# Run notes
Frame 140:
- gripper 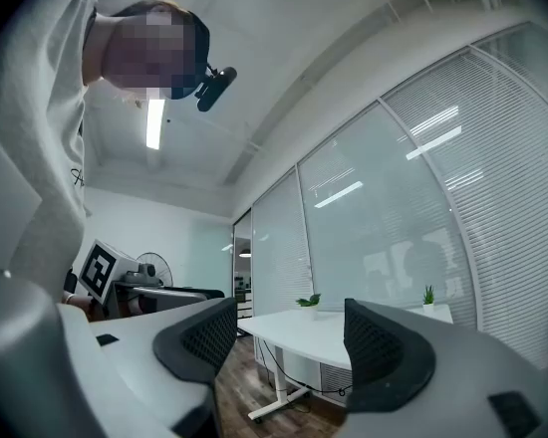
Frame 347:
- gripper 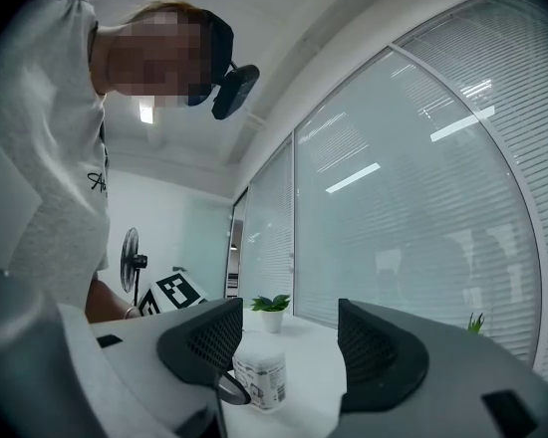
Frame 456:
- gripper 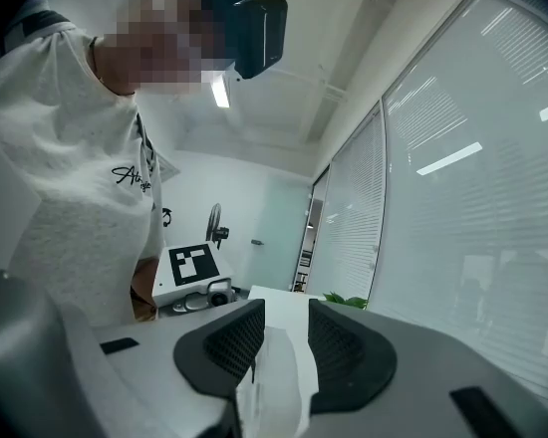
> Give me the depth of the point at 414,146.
approximately 0.52 metres
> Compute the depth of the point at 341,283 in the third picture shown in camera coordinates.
approximately 0.94 metres
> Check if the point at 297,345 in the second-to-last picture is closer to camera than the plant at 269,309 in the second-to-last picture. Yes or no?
yes
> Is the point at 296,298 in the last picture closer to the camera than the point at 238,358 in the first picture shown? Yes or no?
yes
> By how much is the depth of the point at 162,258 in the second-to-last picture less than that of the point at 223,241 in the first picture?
0.76 metres
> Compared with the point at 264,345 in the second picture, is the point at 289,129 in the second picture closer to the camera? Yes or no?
no
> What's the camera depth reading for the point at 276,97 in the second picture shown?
approximately 1.96 metres
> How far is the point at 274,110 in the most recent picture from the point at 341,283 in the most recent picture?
approximately 2.94 metres
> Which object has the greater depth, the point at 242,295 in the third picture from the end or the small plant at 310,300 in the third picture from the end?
the point at 242,295 in the third picture from the end
